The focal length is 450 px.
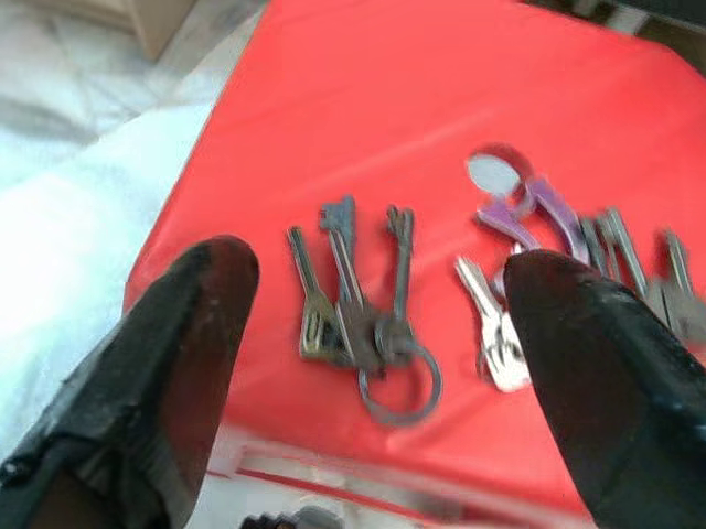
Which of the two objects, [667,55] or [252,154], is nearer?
[252,154]

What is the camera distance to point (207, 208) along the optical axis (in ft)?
0.516

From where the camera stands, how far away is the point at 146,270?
146 millimetres

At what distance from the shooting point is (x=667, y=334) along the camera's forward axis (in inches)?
2.52

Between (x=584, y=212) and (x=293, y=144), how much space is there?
0.396ft

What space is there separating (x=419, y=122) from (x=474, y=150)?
0.026 metres

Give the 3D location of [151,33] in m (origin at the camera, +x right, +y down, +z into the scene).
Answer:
(-0.342, -0.387, 0.764)

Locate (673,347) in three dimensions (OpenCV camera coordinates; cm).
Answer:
(4.6, 1.3, 6.2)

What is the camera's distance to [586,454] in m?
0.069

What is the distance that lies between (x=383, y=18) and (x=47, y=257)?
549mm

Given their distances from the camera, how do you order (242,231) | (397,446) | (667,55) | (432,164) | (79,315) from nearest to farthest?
(397,446) < (242,231) < (432,164) < (667,55) < (79,315)

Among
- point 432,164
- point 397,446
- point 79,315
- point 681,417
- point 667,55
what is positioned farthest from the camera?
point 79,315

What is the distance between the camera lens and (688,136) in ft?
0.699

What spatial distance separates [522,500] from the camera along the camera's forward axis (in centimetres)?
13.1

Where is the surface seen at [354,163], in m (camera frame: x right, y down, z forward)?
(0.002, -0.037, 0.174)

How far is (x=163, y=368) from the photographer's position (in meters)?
0.058

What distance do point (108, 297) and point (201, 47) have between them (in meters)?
0.463

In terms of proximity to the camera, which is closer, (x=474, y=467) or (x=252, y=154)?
(x=474, y=467)

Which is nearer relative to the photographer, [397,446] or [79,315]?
[397,446]

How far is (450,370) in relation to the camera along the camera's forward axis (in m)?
0.141

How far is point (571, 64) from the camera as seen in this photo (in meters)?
0.222

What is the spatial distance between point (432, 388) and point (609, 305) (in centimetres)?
7.8

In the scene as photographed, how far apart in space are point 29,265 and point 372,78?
0.560 m
